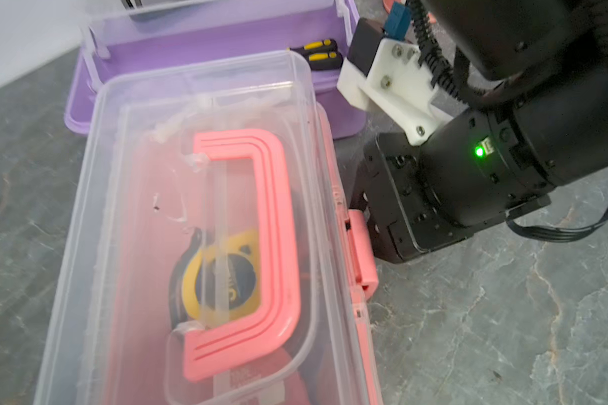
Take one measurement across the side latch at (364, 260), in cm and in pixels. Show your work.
Real span ≈ 5.0 cm
Endpoints: (356, 209), (370, 297)
Apparent span = √((370 - 356)² + (297 - 209)²) = 89 px
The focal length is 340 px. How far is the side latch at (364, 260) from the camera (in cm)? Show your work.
Depth = focal length · real span / apparent span = 340 · 5.0 / 89 = 19.1 cm
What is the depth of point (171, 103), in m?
0.217
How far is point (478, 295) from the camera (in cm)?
28.0
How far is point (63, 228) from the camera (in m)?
0.321
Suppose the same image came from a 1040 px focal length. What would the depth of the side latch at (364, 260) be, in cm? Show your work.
Depth = focal length · real span / apparent span = 1040 · 5.0 / 89 = 58.4 cm
